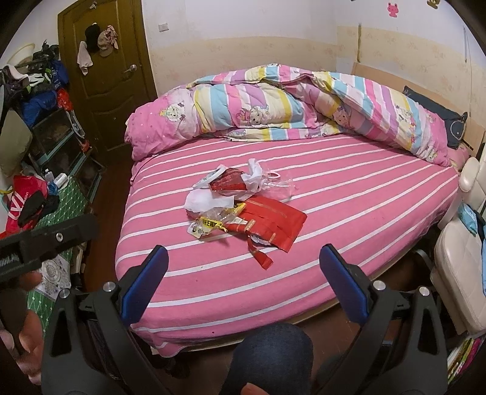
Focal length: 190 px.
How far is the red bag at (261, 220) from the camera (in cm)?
45.3
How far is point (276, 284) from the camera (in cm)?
36.1
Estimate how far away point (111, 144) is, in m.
1.58
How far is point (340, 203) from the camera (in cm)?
47.8
